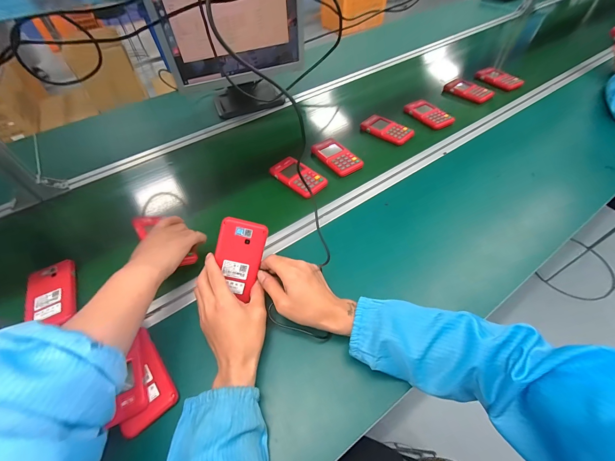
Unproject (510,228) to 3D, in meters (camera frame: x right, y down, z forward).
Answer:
(0.371, -0.004, 0.506)

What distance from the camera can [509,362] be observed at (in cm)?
31.7

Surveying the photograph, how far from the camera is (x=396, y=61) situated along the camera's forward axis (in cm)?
79.7

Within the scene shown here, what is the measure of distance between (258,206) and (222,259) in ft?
1.509

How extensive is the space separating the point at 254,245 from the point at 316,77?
1.187 meters

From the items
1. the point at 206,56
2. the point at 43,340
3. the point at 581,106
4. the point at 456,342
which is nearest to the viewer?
the point at 43,340

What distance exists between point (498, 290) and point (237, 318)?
49.2 cm

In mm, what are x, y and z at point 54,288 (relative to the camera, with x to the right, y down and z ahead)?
(-429, 99, 469)

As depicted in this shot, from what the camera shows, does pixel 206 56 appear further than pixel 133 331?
Yes

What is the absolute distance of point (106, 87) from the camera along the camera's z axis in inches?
49.83

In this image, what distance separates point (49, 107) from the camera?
155.6cm

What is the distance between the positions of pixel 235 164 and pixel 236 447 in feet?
2.242

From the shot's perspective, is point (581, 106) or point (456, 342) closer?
point (456, 342)

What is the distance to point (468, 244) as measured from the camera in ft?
1.894

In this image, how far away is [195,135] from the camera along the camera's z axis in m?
0.763

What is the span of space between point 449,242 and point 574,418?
0.405m

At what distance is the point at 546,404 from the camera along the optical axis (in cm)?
27.2

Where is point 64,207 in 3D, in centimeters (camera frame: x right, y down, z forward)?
(-61.8, -5.8, 70.2)

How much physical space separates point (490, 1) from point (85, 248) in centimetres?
178.4

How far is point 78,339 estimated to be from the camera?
253mm

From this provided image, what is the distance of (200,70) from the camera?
71.3 cm

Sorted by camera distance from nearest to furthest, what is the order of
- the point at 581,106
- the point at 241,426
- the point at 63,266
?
the point at 241,426 < the point at 63,266 < the point at 581,106

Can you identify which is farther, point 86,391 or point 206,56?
point 206,56
